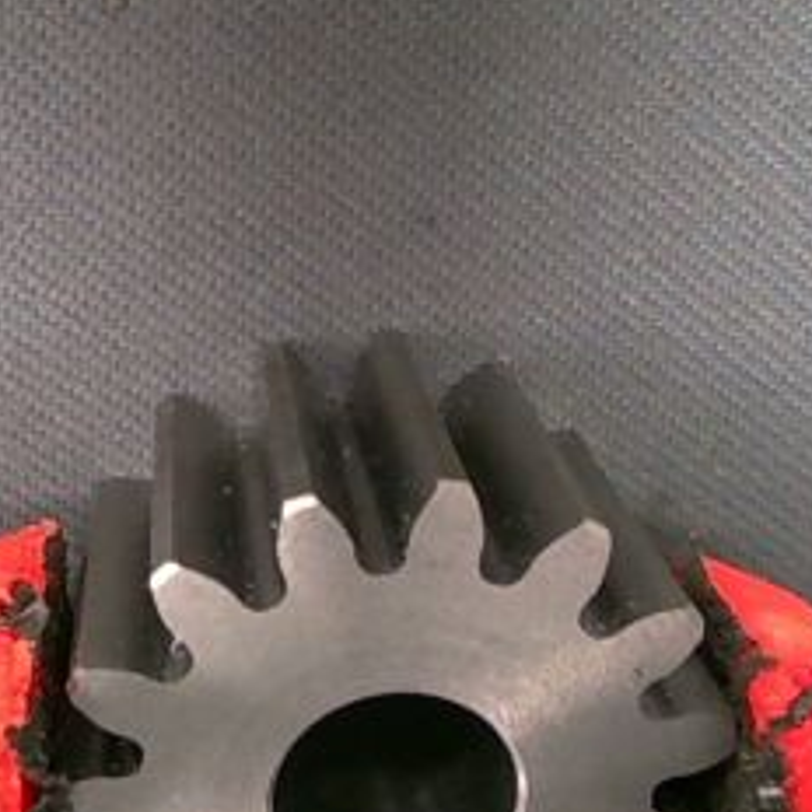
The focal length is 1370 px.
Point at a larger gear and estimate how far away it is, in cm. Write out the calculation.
Location: (390, 642)
Edge pixels: (82, 709), (715, 690)
Size in the image = sqrt((715 - 82)**2 + (709 - 690)**2) = 633 px
Real size ~ 3.8 cm
Depth = focal length * real size / size in the image = 1370 * 3.8 / 633 = 8.2 cm
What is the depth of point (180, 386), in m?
0.101
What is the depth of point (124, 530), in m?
0.090
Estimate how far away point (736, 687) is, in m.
0.081
